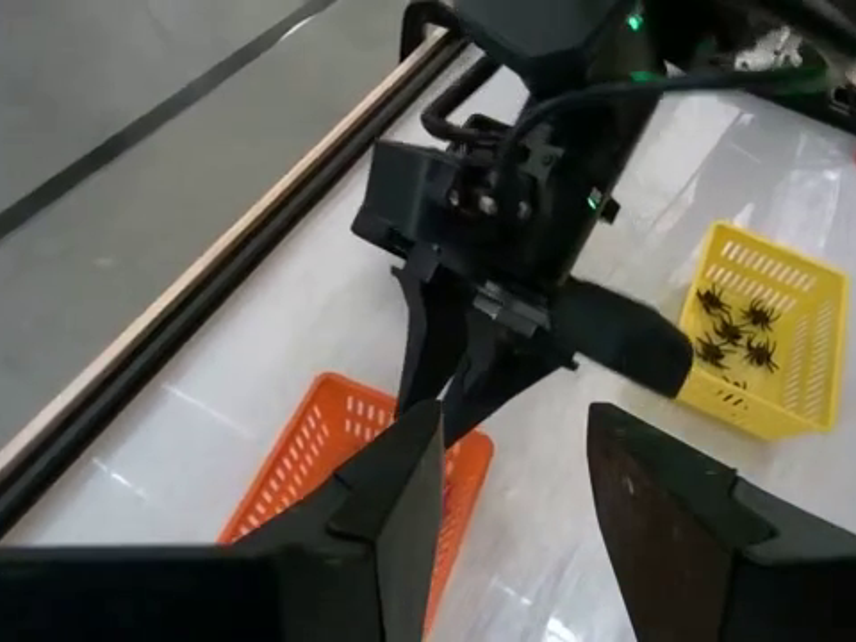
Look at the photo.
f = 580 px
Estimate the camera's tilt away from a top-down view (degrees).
33
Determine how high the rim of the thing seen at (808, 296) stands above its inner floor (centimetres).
5.3
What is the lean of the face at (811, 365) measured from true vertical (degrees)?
5
